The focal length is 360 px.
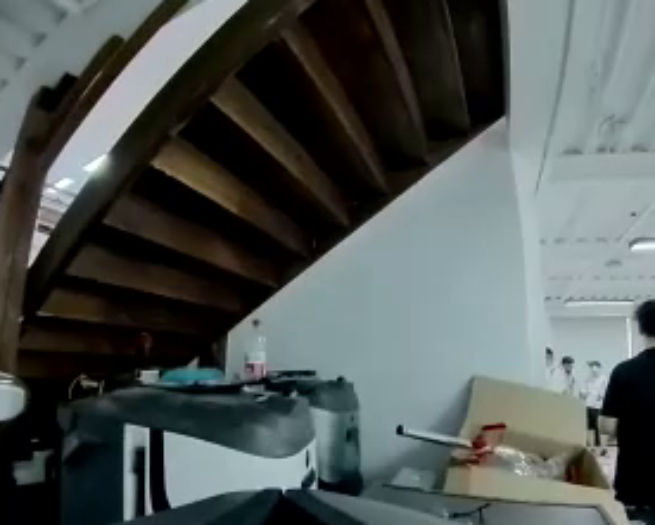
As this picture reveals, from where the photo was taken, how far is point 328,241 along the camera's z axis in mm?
2063

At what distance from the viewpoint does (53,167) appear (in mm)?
1305

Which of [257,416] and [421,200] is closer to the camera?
[257,416]

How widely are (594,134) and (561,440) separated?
73.61 inches

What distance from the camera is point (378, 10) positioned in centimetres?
110.7

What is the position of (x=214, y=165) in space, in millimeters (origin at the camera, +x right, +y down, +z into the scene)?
(-422, -377, 1318)

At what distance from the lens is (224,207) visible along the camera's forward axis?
1.392 metres

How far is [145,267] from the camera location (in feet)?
4.900

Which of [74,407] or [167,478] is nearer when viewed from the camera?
[167,478]

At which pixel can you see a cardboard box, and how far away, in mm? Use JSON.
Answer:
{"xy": [523, 421], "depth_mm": 1455}

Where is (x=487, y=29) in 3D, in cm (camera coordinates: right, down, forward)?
(69.0, -100.3, 138.4)

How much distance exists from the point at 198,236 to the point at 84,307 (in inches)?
24.19

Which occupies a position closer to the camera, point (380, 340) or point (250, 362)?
point (250, 362)

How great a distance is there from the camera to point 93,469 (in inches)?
26.83

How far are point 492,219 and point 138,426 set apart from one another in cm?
183.8

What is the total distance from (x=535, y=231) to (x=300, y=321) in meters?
1.667

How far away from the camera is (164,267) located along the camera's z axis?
1.588m

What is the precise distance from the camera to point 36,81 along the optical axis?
1.322 meters
